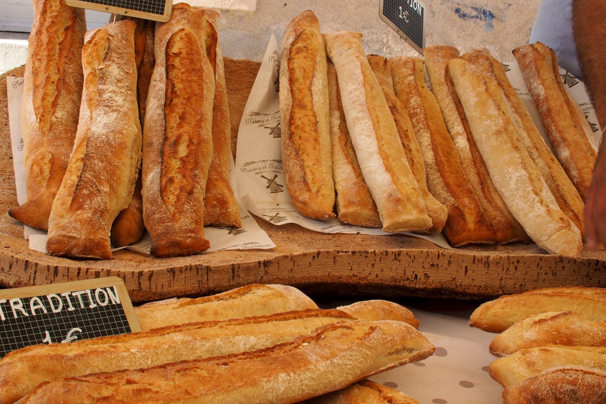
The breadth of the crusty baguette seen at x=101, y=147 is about 11.4 centimeters.
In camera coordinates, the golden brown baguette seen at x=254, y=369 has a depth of 93.4 centimeters.
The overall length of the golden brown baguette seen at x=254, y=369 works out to 46.5 centimeters.
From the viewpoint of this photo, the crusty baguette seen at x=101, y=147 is 141.8 centimeters away.
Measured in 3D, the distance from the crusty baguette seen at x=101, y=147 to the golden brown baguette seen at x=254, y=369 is 63.0 centimeters.
